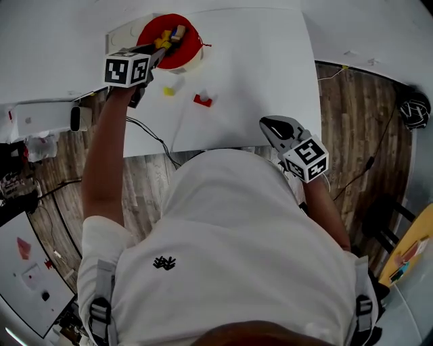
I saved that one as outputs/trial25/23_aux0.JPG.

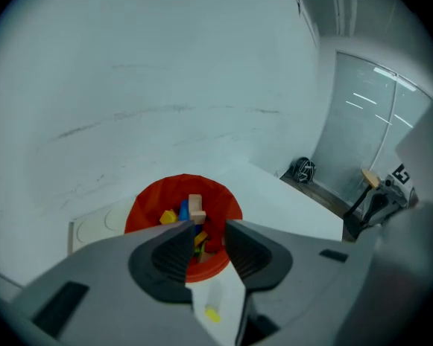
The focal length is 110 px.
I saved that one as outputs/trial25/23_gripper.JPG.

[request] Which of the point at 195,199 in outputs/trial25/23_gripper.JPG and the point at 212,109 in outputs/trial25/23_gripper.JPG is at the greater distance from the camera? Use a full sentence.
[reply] Given the point at 195,199 in outputs/trial25/23_gripper.JPG and the point at 212,109 in outputs/trial25/23_gripper.JPG, the farther one from the lens is the point at 212,109 in outputs/trial25/23_gripper.JPG.
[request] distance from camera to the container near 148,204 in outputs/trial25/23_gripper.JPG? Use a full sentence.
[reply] The container near 148,204 in outputs/trial25/23_gripper.JPG sits 6.9 in from the camera.
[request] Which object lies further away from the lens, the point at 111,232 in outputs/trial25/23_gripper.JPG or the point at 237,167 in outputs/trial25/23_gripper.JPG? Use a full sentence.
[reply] Of the point at 111,232 in outputs/trial25/23_gripper.JPG and the point at 237,167 in outputs/trial25/23_gripper.JPG, the one sitting further away is the point at 237,167 in outputs/trial25/23_gripper.JPG.
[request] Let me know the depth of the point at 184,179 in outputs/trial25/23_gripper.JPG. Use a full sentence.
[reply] The point at 184,179 in outputs/trial25/23_gripper.JPG appears at a camera distance of 9.0 in.
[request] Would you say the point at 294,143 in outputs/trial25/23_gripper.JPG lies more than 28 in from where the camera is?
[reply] yes
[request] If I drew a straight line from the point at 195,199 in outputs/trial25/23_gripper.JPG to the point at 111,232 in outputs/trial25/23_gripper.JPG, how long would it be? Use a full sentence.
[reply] The straight-line distance between the point at 195,199 in outputs/trial25/23_gripper.JPG and the point at 111,232 in outputs/trial25/23_gripper.JPG is 9.3 in.
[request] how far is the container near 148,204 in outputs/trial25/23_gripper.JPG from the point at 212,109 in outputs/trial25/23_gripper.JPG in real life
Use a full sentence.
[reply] In the real scene, the point at 212,109 in outputs/trial25/23_gripper.JPG and the container near 148,204 in outputs/trial25/23_gripper.JPG are separated by 12.8 in, point to point.
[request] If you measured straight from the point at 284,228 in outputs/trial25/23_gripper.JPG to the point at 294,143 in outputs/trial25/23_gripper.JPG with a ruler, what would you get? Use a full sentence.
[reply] In the real scene, the point at 284,228 in outputs/trial25/23_gripper.JPG and the point at 294,143 in outputs/trial25/23_gripper.JPG are separated by 59.5 in, point to point.
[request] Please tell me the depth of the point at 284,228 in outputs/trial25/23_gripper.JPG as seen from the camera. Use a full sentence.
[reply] The photo places the point at 284,228 in outputs/trial25/23_gripper.JPG at a depth of 13.5 in.
